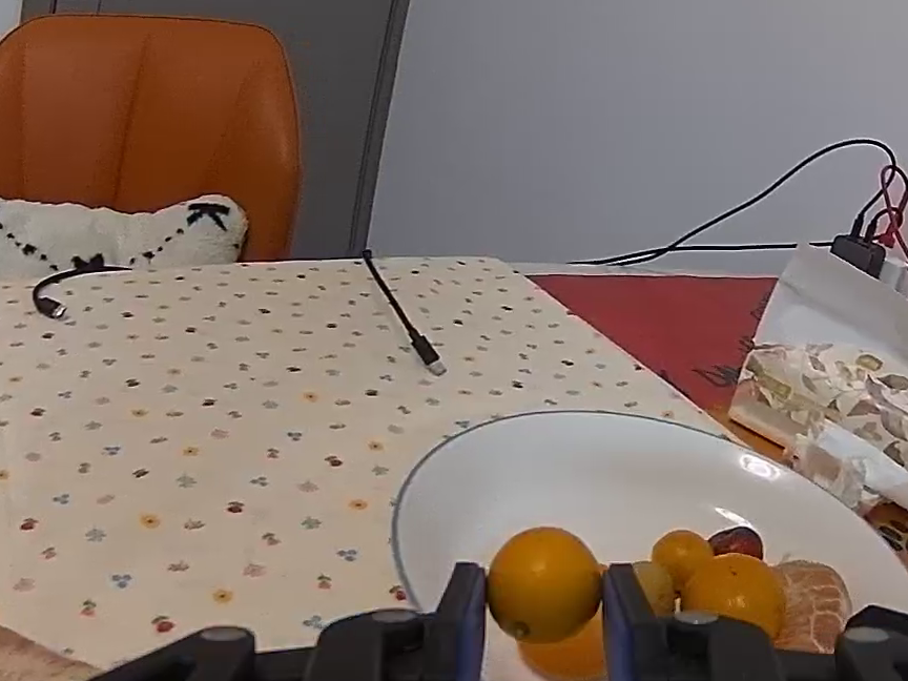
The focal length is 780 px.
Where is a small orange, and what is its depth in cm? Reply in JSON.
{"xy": [735, 584], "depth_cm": 26.9}
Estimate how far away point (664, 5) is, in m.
1.09
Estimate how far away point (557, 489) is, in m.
0.34
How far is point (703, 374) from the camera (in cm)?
54.9
